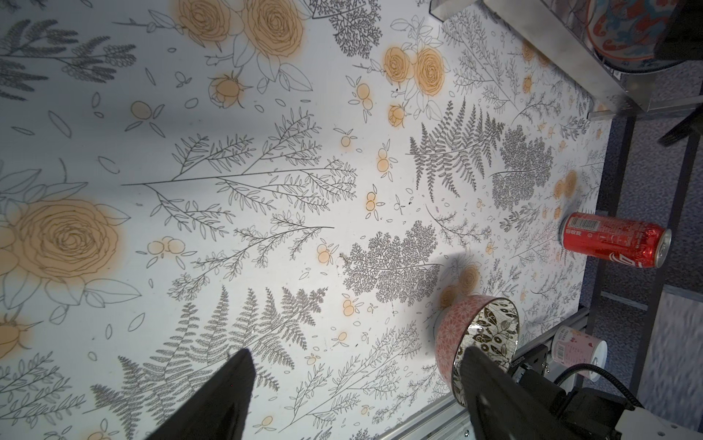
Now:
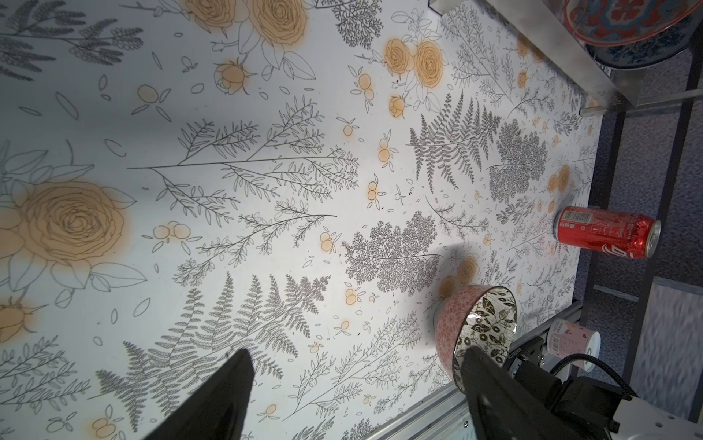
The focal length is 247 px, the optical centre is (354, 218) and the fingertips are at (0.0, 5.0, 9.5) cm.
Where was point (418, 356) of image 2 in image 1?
[418, 366]
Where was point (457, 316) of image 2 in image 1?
[457, 328]
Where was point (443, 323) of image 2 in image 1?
[442, 335]
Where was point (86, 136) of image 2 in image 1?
[80, 154]
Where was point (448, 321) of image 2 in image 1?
[448, 333]
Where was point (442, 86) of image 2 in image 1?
[444, 93]
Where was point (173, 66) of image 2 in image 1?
[167, 82]
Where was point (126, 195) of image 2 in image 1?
[120, 212]
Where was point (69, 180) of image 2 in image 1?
[63, 198]
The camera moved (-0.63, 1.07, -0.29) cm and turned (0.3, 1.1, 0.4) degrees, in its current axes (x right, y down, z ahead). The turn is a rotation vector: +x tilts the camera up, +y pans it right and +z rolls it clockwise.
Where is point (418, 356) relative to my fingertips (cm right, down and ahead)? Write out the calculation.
Match in image 1: (418, 366)
Lens distortion: small, but non-square pixels can throw off triangulation
Depth ≈ 30.6 cm
Right of the camera ≈ 7.9 cm
Down from the camera ≈ 16.0 cm
From the fingertips = (right, down, depth) − fingertips = (7.9, 16.0, 30.6) − (0.0, 5.0, 9.5) = (7.9, 11.0, 21.1) cm
Is that point where the fingertips would close? no
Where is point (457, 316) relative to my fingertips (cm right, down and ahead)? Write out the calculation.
Match in image 1: (457, 328)
Lens distortion: small
Without the rotation = (457, 328) rotated by (-0.3, -1.1, -0.4) degrees = (452, 328)
Disparity in y = 328 − 316 = 12 px
Pixels from centre = 328 − 218 = 110 px
Depth = (focal length × move down − pixels from centre × move ahead) / disparity = (247 × 1.07 − 110 × (-0.29)) / 12 = (264.29 − (-31.9)) / 12 = 296.19 / 12 = 24.7 cm
Right of the camera ≈ 10.3 cm
Down from the camera ≈ 9.2 cm
From the fingertips = (right, down, depth) − fingertips = (10.3, 9.2, 24.7) − (0.0, 5.0, 9.5) = (10.3, 4.2, 15.2) cm
Is that point where the fingertips would close? no
